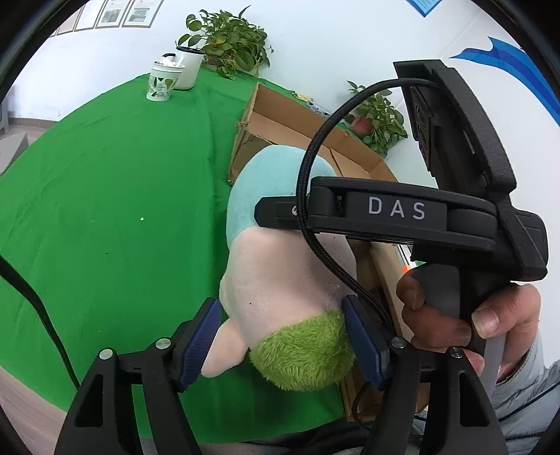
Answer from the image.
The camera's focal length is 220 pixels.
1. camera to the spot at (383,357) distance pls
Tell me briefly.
Maybe 6.7cm.
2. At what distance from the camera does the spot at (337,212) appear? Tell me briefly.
Roughly 8.4cm from the viewpoint.
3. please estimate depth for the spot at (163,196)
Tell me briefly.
That's 22.8cm.
